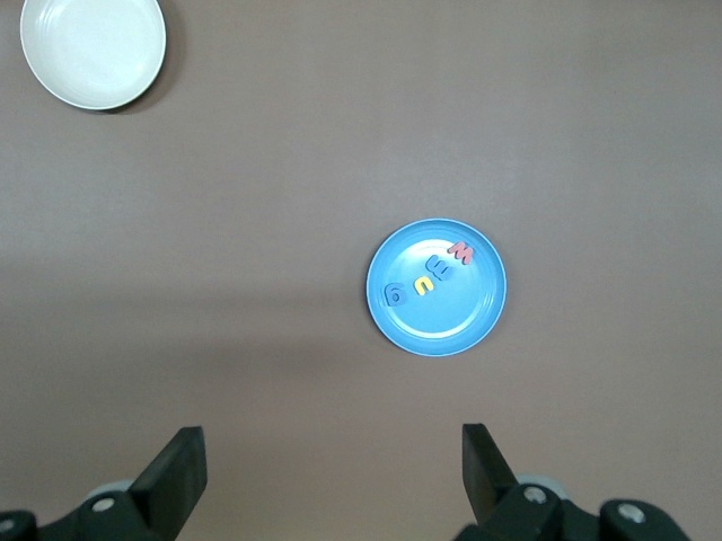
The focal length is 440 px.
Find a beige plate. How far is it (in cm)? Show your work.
Pixel: (91, 50)
Edge pixels: (25, 55), (164, 55)
Apparent span = 164 − 25 = 139 px
Actual span ≈ 18.7 cm
Distance = focal length × actual span / apparent span = 440 × 18.7 / 139 = 59.2 cm
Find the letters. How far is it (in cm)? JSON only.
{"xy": [425, 283], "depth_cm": 63.0}
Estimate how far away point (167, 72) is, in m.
0.616
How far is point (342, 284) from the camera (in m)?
0.638
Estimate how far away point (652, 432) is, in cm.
65.0
